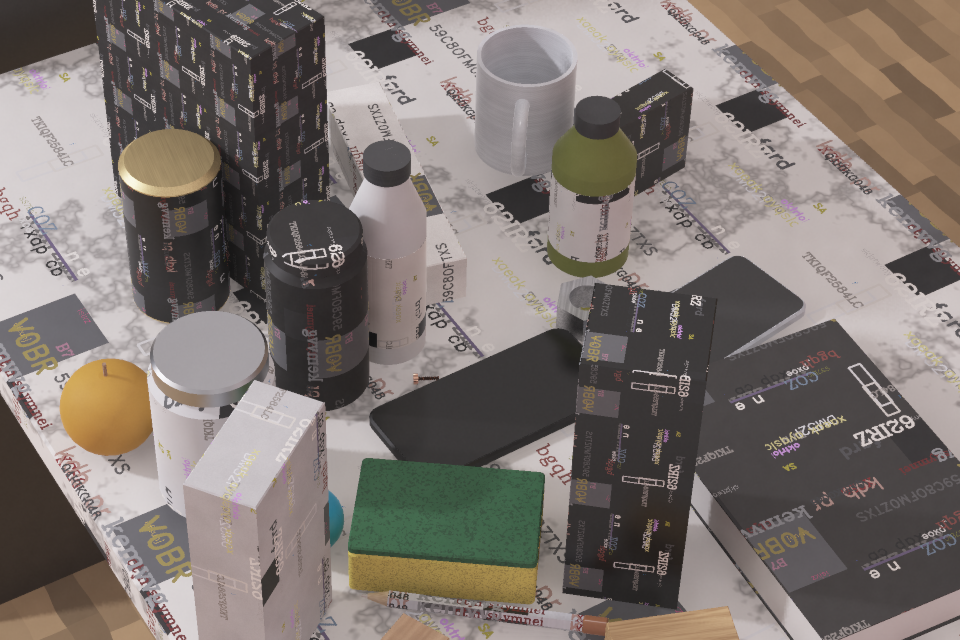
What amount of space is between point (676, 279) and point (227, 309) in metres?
0.31

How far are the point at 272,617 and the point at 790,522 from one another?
1.065 feet

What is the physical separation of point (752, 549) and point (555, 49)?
1.467 ft

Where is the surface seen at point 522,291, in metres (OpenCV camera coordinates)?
(0.029, -0.020, 1.573)

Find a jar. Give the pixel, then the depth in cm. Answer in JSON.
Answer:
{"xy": [318, 302], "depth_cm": 141.2}

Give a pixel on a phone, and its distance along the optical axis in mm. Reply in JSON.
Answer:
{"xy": [486, 405], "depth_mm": 1484}

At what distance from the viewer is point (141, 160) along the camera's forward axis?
4.841 ft

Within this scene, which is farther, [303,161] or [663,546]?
[303,161]

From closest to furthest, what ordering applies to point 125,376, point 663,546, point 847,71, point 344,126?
point 663,546 < point 125,376 < point 344,126 < point 847,71

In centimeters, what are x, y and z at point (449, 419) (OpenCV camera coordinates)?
(-2.0, 6.4, 147.5)

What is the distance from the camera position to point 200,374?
4.408ft

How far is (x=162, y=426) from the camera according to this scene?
4.486 ft

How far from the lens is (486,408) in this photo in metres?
1.48

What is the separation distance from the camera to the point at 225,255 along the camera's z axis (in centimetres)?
153.0

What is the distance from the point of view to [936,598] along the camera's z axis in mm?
1347

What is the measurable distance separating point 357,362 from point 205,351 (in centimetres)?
13.8

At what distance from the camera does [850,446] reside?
143.2cm

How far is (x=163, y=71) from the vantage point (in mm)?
1497

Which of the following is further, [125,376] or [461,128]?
[461,128]
